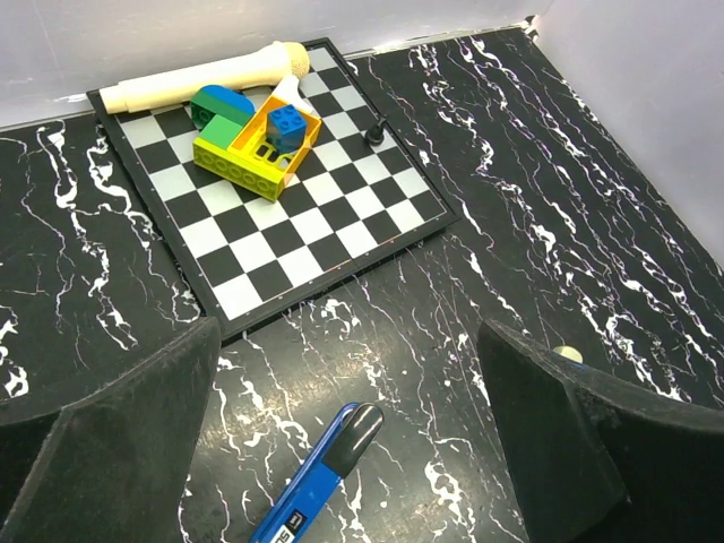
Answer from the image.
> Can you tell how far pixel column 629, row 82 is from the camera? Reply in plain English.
Pixel column 629, row 82 sits 27.8 inches from the camera.
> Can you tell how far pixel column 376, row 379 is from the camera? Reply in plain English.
Pixel column 376, row 379 sits 17.8 inches from the camera.
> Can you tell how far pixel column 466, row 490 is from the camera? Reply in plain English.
Pixel column 466, row 490 sits 16.9 inches from the camera.
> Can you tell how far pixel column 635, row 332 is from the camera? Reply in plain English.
Pixel column 635, row 332 sits 22.4 inches from the camera.
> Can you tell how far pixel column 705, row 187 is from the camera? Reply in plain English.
Pixel column 705, row 187 sits 26.1 inches from the camera.
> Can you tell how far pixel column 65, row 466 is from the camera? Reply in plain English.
Pixel column 65, row 466 sits 2.8 inches from the camera.
